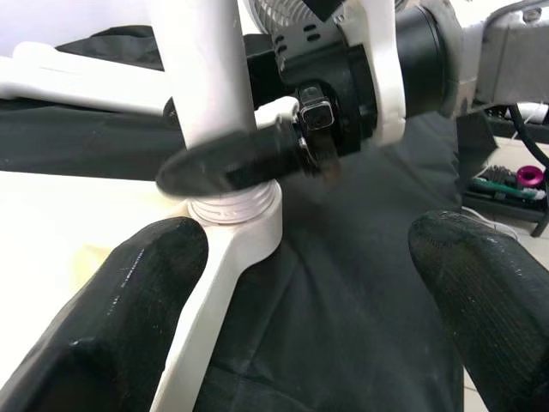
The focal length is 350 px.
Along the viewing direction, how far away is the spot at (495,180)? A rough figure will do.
about 1067 mm

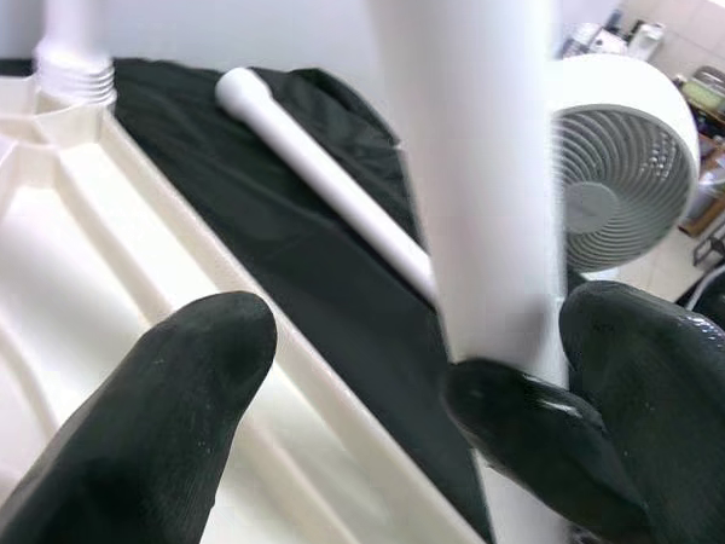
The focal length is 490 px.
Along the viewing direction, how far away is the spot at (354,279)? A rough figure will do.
about 371 mm

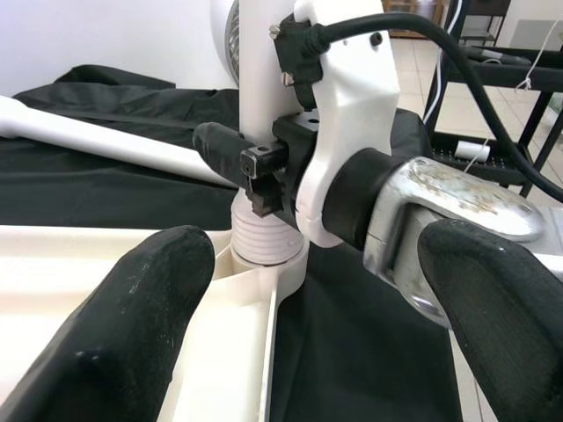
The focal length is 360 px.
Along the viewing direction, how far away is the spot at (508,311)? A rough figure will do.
about 67 mm

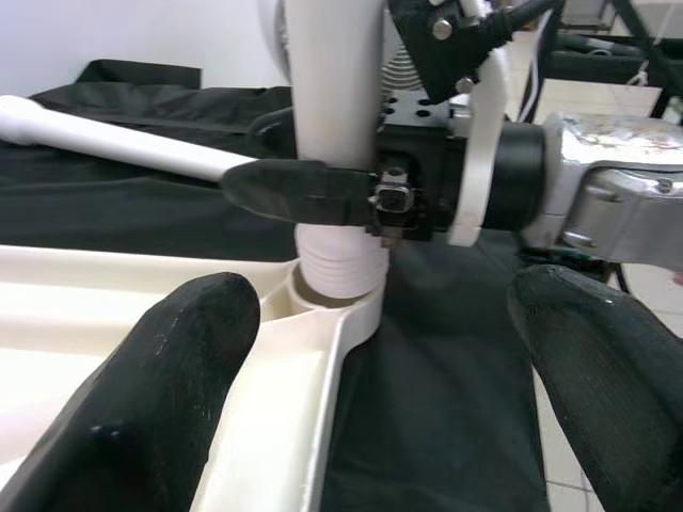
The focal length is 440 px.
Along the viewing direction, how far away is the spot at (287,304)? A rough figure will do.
about 239 mm

